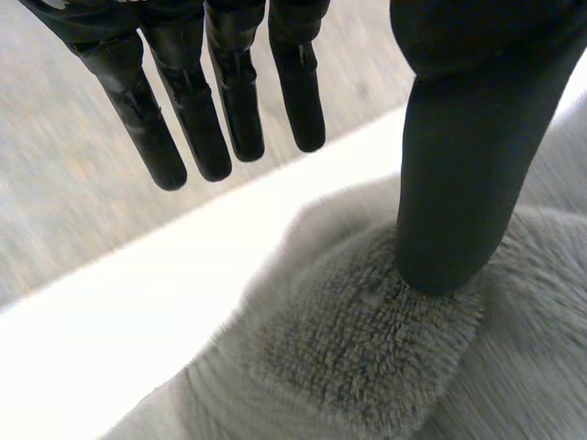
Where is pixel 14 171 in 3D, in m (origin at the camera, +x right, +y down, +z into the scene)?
(-0.426, -0.078, 0.542)

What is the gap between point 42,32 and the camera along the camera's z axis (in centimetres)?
51.9

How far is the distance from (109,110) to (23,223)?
222 millimetres

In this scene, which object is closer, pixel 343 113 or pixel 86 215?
pixel 86 215

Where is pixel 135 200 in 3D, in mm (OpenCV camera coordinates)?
(-270, -39, 608)

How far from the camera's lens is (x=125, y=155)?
58.8cm

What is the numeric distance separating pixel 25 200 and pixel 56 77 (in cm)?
19.4

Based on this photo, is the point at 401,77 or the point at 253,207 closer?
the point at 253,207

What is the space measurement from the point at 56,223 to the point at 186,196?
0.208 m

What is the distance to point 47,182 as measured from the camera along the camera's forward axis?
559 millimetres

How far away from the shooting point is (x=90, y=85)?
55.2 cm

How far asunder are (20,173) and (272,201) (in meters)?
0.389

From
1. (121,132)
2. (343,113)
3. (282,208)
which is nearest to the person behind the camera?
(282,208)

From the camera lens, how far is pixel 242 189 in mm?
644

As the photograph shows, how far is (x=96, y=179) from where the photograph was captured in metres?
0.582

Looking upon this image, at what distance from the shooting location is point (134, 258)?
1.808 feet

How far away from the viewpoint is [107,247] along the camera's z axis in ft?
1.991
